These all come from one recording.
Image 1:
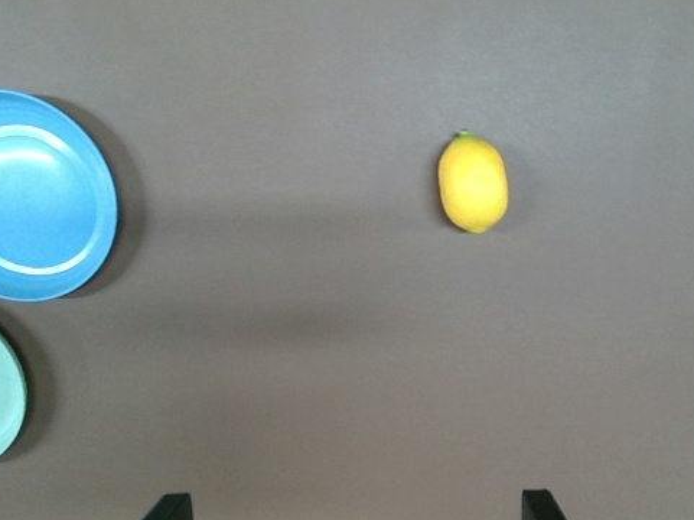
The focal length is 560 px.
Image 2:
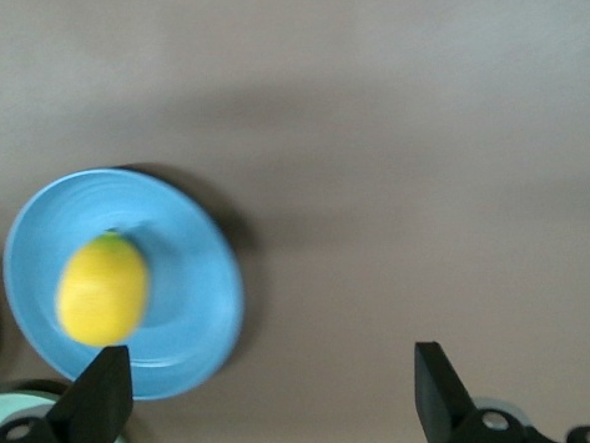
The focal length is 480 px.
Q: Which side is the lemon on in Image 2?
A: Left
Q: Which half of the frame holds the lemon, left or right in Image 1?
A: Right
